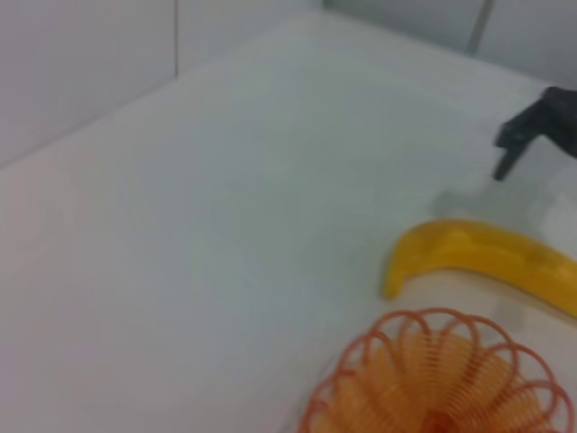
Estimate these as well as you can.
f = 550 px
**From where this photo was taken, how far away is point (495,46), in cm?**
87.4

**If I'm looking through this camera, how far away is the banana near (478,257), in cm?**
45.8

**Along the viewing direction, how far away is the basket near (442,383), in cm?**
35.9

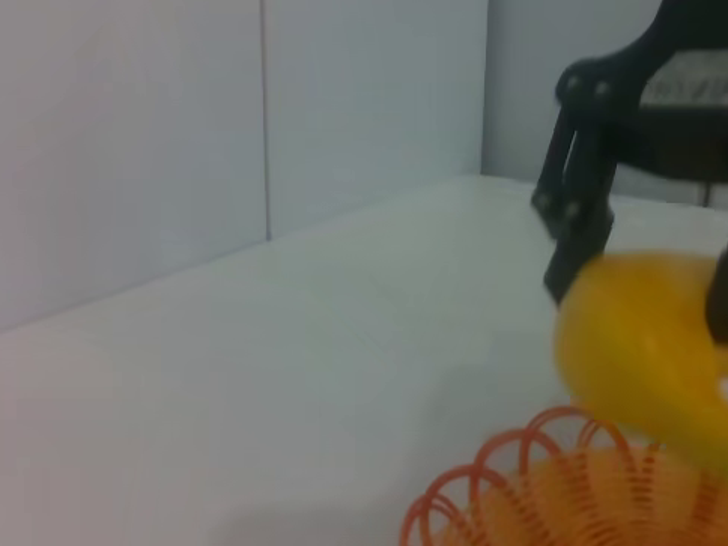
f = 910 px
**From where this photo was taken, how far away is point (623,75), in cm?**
33.1

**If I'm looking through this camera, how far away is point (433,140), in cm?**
101.0

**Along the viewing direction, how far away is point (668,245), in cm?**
81.4

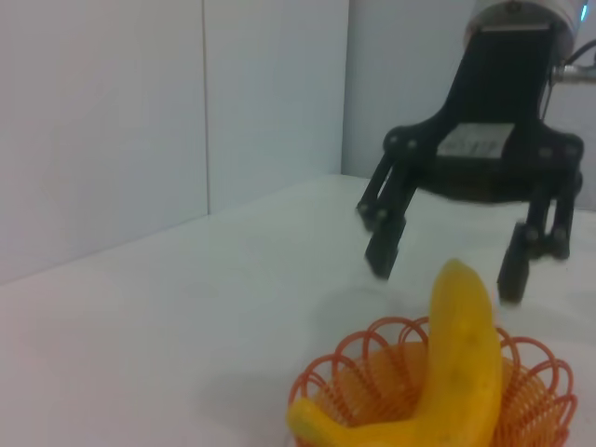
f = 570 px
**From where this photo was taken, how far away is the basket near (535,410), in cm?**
32.5

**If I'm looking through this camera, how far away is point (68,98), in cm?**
57.6

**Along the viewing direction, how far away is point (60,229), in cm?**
60.0

